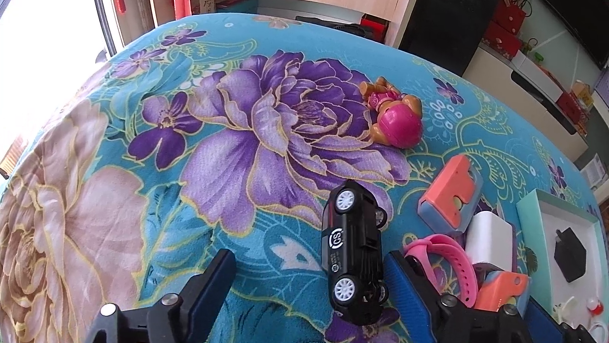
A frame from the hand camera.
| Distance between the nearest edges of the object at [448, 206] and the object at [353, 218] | 42 mm |
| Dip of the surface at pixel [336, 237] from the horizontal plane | 58° |
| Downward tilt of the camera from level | 55° |
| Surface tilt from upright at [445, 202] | 89° |
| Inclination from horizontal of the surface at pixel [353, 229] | 6° |
